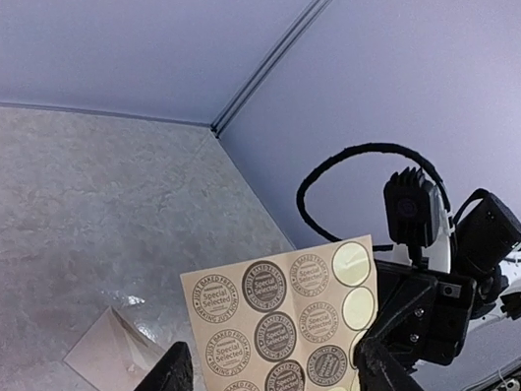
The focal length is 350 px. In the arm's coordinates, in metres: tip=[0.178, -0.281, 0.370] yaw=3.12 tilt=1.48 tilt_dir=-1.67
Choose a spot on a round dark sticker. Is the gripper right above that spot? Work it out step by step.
Round dark sticker: at (262, 281)
Going straight down, the gripper lands: below the picture
Error right in the picture ≈ 0.022 m
Error up in the picture ≈ 0.067 m
Picture right, in the arm's axes = (cos(yaw), sin(yaw)) = (cos(3.12), sin(3.12)) = (-1.000, 0.022)
Picture up, in the arm's axes = (-sin(yaw), cos(yaw)) = (-0.022, -1.000)
Move = error right * picture right + error up * picture up = 0.022 * (-1.000, 0.022) + 0.067 * (-0.022, -1.000) = (-0.023, -0.067) m
Goal = tip + move = (0.178, -0.281) + (-0.023, -0.067) = (0.155, -0.348) m
Distance to move = sqrt((-0.023)^2 + (-0.067)^2) = 0.071 m
Lined up (within 0.02 m)? 0.071 >= 0.02, so no
